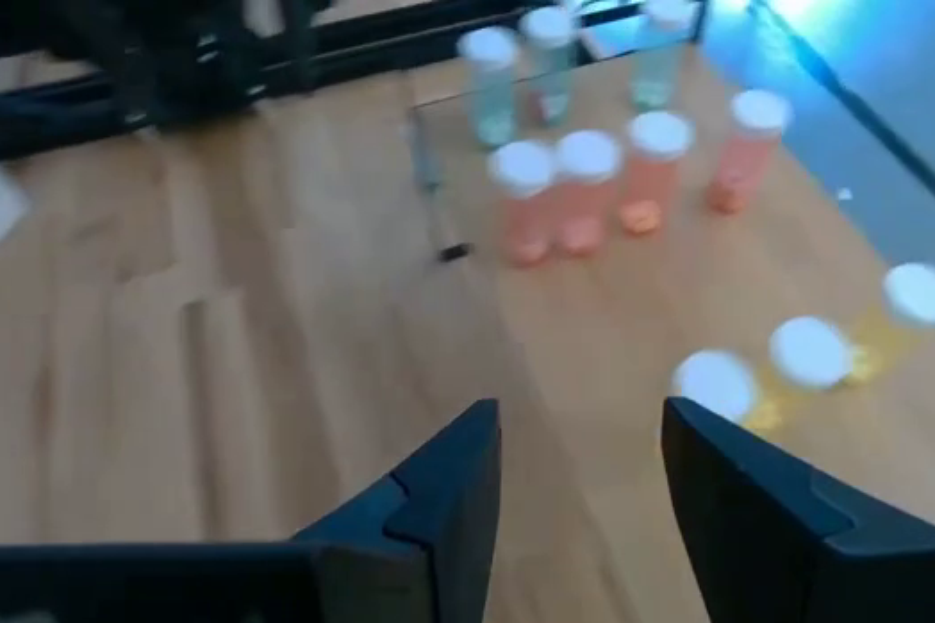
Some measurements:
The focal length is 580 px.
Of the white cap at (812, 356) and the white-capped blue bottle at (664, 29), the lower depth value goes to the white cap.
